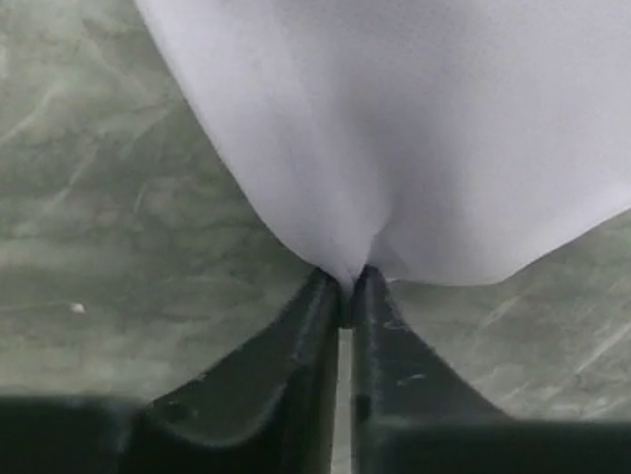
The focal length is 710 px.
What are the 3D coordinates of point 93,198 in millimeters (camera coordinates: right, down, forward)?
(-40, -7, 132)

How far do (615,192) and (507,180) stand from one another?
27 millimetres

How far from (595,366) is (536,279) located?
0.042 meters

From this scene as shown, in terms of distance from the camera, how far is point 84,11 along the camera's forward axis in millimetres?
111

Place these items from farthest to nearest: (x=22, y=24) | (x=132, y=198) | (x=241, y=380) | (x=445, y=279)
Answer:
(x=445, y=279), (x=132, y=198), (x=22, y=24), (x=241, y=380)

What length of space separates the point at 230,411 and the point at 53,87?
6.8cm

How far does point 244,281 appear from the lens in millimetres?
149

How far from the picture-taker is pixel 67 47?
0.114 m

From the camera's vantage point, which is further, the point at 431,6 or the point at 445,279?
the point at 445,279

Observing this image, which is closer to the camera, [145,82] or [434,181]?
[145,82]

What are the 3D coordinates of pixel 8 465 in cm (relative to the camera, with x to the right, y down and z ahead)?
(-1.4, 1.0, 3.4)

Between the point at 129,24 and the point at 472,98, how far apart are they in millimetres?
62

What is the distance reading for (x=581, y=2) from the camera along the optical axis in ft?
0.396

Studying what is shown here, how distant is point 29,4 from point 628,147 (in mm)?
114

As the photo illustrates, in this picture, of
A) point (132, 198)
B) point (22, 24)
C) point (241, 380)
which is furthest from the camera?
point (132, 198)

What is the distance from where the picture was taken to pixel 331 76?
0.124m

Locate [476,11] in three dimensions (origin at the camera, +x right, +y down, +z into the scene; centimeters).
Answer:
(2.8, -3.9, 11.9)

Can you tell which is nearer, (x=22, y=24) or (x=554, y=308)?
(x=22, y=24)

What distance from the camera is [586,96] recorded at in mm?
132

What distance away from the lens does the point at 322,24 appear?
0.387 ft

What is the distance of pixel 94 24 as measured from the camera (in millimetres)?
113

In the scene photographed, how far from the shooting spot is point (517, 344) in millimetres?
175
